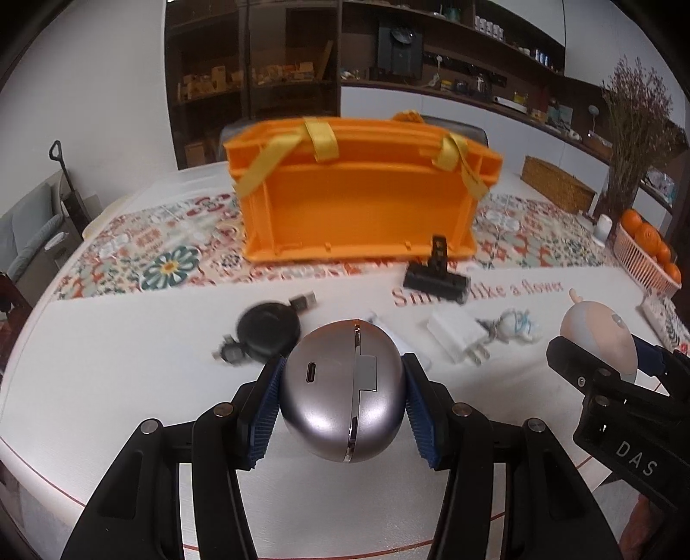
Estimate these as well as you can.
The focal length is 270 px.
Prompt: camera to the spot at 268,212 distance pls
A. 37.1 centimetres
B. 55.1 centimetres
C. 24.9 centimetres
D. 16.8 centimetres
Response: C

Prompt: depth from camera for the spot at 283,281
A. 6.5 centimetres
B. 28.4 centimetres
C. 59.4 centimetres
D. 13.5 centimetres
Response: B

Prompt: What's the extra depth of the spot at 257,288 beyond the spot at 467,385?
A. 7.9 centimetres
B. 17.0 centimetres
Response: A

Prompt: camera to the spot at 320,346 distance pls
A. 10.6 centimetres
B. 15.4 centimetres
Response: A

